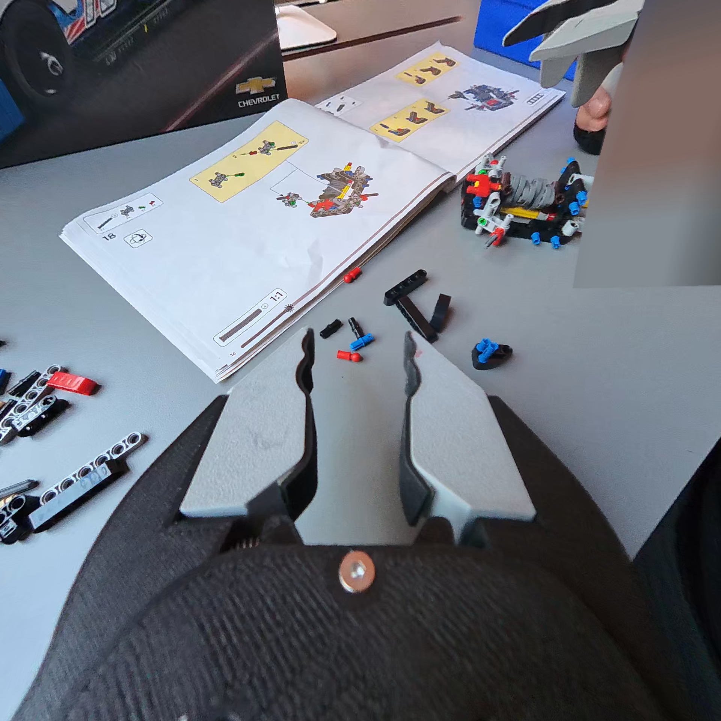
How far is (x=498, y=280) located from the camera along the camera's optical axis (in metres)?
0.228

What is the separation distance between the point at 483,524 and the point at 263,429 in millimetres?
57

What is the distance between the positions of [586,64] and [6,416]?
447mm

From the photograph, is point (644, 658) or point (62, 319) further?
point (62, 319)

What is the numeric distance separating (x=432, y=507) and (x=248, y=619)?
0.042 m

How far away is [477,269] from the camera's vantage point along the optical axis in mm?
233

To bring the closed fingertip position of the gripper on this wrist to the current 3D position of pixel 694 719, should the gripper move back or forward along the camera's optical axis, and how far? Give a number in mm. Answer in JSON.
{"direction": "forward", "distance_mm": 46}

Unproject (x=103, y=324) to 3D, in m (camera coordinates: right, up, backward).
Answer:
(-0.165, 0.023, -0.195)

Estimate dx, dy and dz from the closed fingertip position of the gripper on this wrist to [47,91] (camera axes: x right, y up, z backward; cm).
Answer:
(-25.6, 20.5, -9.5)

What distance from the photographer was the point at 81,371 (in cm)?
17.9

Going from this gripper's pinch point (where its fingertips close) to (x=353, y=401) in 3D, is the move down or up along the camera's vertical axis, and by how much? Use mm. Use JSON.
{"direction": "down", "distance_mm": 39}

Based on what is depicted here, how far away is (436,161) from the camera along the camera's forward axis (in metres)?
0.290

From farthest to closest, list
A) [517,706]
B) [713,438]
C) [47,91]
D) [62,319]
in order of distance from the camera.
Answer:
[47,91] → [62,319] → [713,438] → [517,706]

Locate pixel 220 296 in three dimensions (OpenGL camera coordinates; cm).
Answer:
(-9.6, 4.4, -20.7)

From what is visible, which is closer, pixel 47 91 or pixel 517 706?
pixel 517 706

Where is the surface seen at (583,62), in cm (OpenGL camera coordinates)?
(17.0, 22.6, -23.0)

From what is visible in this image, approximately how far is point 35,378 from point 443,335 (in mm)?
244

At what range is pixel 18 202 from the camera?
9.70 inches

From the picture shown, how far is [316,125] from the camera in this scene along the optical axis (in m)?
0.291

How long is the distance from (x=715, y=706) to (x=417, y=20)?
85.6 centimetres

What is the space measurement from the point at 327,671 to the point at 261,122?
1.261ft

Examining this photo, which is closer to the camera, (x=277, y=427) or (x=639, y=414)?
(x=277, y=427)

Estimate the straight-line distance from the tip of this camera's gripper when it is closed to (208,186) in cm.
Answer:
21.9

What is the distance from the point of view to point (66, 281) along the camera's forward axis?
0.690ft

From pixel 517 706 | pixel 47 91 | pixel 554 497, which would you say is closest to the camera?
pixel 517 706

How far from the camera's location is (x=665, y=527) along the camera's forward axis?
0.248 metres

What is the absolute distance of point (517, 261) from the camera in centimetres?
23.8
